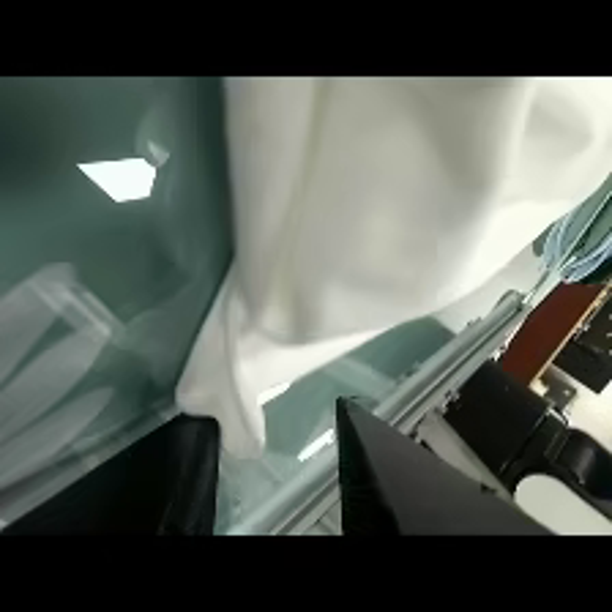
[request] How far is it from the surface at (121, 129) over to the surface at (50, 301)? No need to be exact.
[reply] roughly 3 cm
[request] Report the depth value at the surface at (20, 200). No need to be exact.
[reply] roughly 9 cm
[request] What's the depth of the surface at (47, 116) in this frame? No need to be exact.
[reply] roughly 8 cm
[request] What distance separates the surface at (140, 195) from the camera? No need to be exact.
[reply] roughly 10 cm
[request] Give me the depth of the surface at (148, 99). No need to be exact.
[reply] roughly 9 cm
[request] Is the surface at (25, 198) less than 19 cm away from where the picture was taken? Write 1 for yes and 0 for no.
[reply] 1
